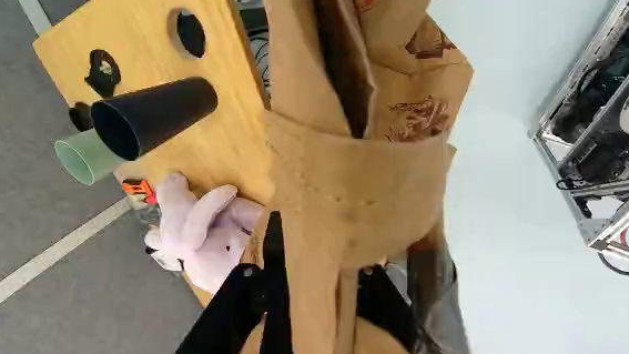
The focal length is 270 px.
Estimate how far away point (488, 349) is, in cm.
149.4
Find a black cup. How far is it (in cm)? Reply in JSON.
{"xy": [155, 117], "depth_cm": 36.2}
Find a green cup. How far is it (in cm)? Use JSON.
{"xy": [85, 157], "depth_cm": 43.1}
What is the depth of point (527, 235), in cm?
108.9
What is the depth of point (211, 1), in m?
0.385
